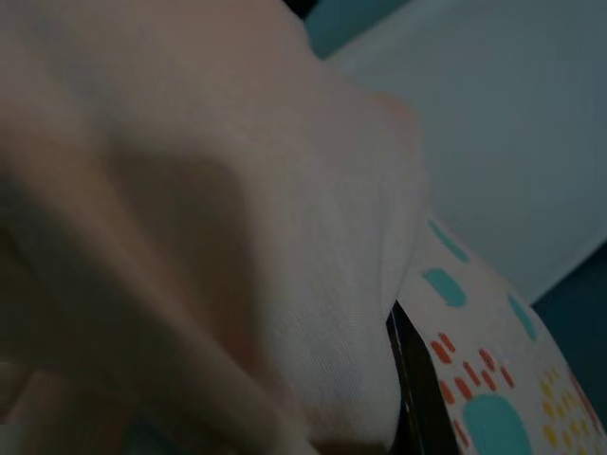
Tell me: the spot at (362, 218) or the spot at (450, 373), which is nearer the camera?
spot at (362, 218)
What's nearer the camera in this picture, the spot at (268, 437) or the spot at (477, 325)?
spot at (268, 437)
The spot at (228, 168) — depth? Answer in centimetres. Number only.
6
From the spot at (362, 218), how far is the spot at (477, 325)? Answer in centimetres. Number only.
8
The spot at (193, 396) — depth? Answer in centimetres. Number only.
6
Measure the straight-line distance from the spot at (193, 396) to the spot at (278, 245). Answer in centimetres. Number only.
3
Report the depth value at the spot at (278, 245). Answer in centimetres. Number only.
6
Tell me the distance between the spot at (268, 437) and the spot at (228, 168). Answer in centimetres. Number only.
4
